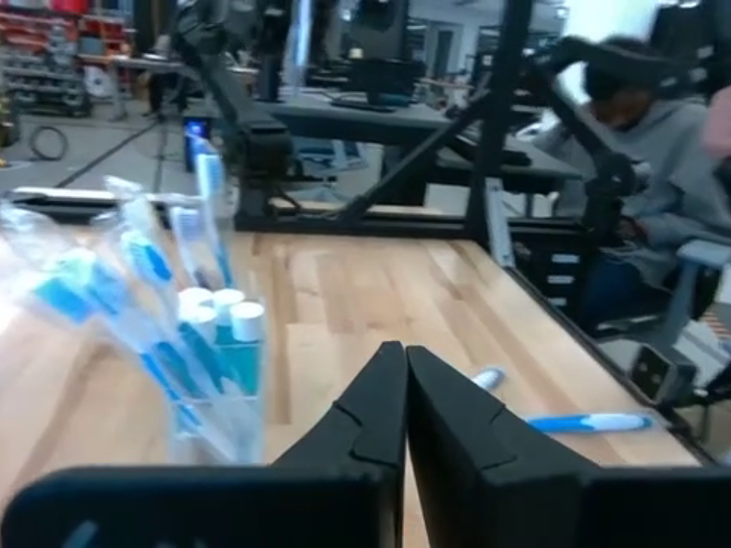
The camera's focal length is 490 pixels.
Query: Distance from the spot at (369, 398) to the spot at (482, 317) (mm)? No need to be exact. Use a full sentence.
Result: Measured point to point, the spot at (482, 317) and the spot at (369, 398) are 489 millimetres apart.
Query: I'd like to know which is nearer the camera: the spot at (364, 419) or the spot at (347, 218). Use a full sentence.
Result: When the spot at (364, 419) and the spot at (347, 218) are compared by distance to the camera, the closer is the spot at (364, 419).
Query: How far back from the lens is the spot at (482, 317) (mm)? No need to be exact. Use a full sentence.
Result: In camera coordinates, the spot at (482, 317) has a depth of 548 millimetres.
Query: Which is at a greater distance from the camera, the spot at (290, 428) or the spot at (351, 458)? Use a full sentence.
Result: Seen from the camera, of the spot at (290, 428) and the spot at (351, 458) the further one is the spot at (290, 428).
Query: How far into the scene is the spot at (454, 458), counting from the camera (mm)? No need to be exact. Use a full sentence.
Result: Seen from the camera, the spot at (454, 458) lies at a depth of 67 millimetres.
Query: Say how far the spot at (290, 428) is from the spot at (347, 218). (Unit: mm) No need to be exact. Use a full sentence.
Result: In the real scene, the spot at (290, 428) and the spot at (347, 218) are separated by 413 millimetres, point to point.
Query: Depth to the spot at (369, 398), please. (Unit: mm) No need to be exact. Use a full sentence.
Result: Looking through the camera, the spot at (369, 398) is about 78 millimetres away.
Query: Say how far the spot at (351, 458) is from the spot at (454, 458). (Unit: mm) No need to be exact. Use a full sentence.
Result: The 3D distance between the spot at (351, 458) and the spot at (454, 458) comes to 16 millimetres.
